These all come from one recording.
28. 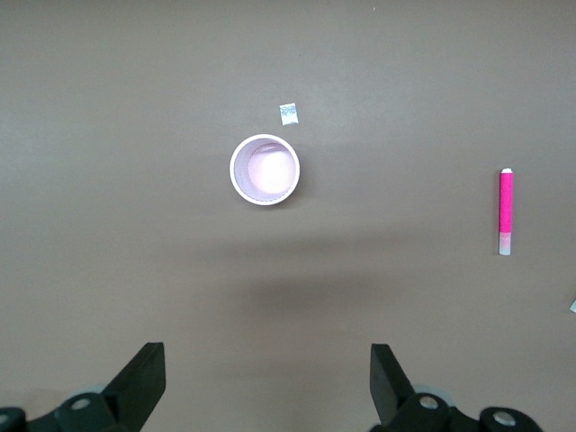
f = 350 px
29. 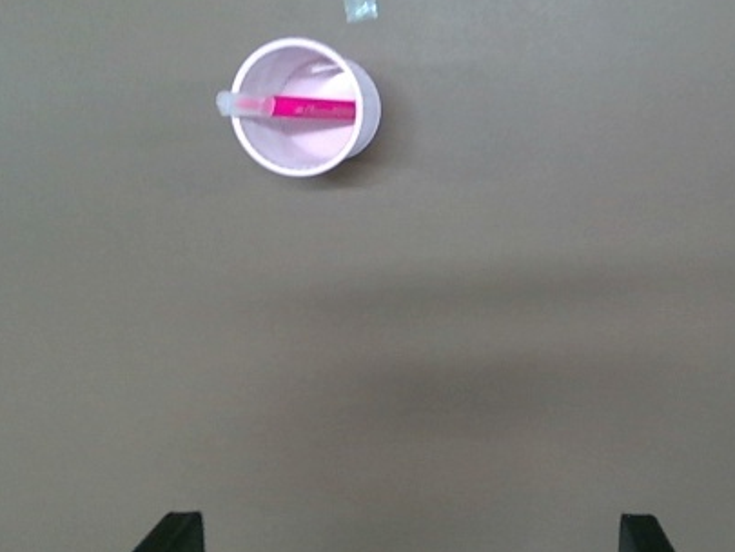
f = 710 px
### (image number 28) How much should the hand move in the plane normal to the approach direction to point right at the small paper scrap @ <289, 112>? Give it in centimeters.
right 0.7, up 19.1

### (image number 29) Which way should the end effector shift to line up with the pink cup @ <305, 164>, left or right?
left

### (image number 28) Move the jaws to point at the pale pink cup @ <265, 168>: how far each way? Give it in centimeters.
left 3.0, up 10.7

